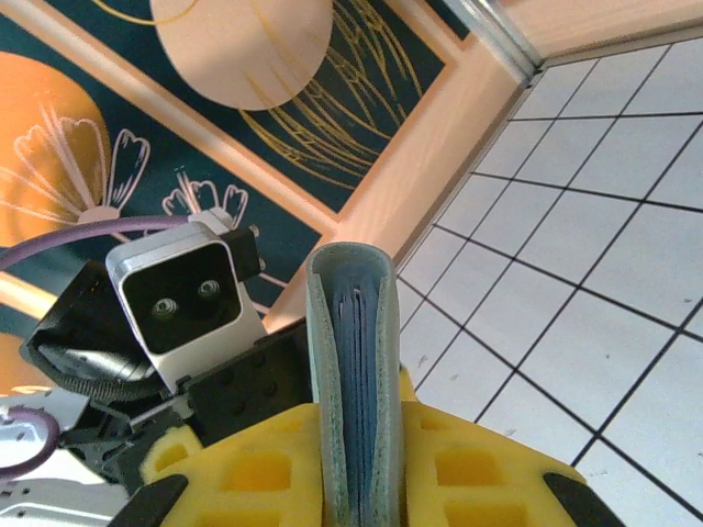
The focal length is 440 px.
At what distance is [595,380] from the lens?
0.353 meters

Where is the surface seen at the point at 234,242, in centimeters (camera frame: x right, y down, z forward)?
(-4.8, -1.1, 17.9)

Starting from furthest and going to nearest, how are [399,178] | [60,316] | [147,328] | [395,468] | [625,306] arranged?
[399,178], [625,306], [60,316], [147,328], [395,468]

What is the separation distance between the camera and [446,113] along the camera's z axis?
741mm

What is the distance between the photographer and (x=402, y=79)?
70.4 centimetres

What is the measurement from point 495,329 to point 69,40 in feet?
2.142

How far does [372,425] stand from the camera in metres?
0.076

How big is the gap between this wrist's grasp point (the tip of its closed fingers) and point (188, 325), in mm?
107

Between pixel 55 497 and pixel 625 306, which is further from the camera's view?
pixel 55 497

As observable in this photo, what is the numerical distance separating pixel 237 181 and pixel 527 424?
1.716 ft

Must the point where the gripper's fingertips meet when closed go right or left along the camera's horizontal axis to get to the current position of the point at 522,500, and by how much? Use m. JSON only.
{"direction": "right", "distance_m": 0.021}

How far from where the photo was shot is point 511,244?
1.712ft

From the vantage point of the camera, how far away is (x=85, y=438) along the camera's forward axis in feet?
0.924

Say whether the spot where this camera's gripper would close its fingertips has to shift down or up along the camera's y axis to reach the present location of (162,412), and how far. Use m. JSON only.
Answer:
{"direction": "down", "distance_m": 0.027}

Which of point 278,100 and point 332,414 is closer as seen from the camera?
point 332,414

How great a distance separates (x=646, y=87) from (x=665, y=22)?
0.333 ft

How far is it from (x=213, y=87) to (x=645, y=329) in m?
0.610

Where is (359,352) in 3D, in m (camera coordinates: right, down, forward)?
(0.002, 0.016, 0.083)

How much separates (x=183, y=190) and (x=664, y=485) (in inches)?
25.56

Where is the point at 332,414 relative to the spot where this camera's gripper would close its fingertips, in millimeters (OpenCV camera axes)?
(-5, -10, -20)

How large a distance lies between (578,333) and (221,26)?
604 mm

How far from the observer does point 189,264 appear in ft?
0.539

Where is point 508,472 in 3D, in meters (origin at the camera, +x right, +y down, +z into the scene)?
(0.023, 0.030, 0.064)

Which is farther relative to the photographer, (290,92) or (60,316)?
(290,92)

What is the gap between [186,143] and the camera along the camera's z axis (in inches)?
25.29

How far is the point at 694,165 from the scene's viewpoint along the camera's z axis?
1.262 feet

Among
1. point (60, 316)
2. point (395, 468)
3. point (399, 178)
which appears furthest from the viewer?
point (399, 178)
